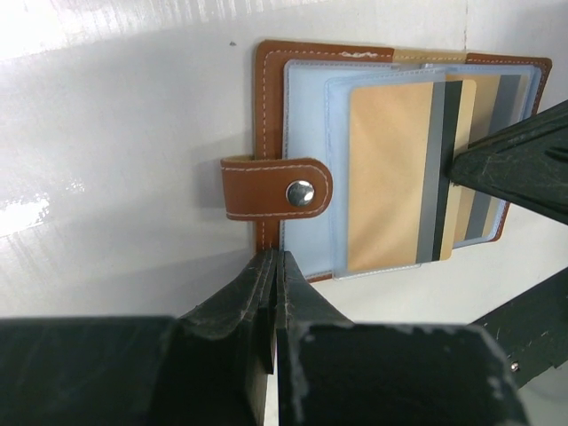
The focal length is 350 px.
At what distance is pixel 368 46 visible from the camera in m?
0.135

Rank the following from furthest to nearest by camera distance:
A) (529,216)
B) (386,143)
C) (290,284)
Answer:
(529,216), (386,143), (290,284)

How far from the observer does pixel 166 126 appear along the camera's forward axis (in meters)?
0.118

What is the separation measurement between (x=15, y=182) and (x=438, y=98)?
0.160 m

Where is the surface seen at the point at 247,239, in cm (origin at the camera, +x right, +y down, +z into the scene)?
(-1.6, 0.9, 14.7)

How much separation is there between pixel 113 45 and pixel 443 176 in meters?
0.143

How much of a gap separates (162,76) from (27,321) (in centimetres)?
9.7

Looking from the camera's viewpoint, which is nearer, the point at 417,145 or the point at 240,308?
the point at 240,308

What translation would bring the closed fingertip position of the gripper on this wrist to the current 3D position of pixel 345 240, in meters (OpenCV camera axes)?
(0.033, -0.006, 0.012)

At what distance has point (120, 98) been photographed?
0.110m

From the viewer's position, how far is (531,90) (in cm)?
17.0

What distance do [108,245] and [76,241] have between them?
10mm

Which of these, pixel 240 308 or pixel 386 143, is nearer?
pixel 240 308

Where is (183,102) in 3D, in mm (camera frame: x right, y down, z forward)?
(-35, -39, 117)

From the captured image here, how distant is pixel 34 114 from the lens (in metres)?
0.103

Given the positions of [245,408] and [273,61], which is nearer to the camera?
[245,408]

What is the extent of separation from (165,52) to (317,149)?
0.212ft

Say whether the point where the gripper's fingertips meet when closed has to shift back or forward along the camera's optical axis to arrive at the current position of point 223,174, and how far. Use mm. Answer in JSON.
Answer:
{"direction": "back", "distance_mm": 29}

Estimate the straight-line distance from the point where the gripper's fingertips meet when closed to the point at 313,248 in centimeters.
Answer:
2.0

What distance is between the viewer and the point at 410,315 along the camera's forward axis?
0.216m

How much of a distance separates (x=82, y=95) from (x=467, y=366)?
0.120m

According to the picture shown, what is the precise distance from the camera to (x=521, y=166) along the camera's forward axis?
5.28 inches

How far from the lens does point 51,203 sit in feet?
0.373

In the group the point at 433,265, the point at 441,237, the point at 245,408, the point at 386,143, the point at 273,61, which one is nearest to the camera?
the point at 245,408

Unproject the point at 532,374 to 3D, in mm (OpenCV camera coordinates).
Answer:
(241, 152, 329)

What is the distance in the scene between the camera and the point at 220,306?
0.083 meters

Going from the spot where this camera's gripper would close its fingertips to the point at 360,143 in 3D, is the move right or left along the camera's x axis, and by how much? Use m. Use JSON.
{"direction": "right", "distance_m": 0.036}
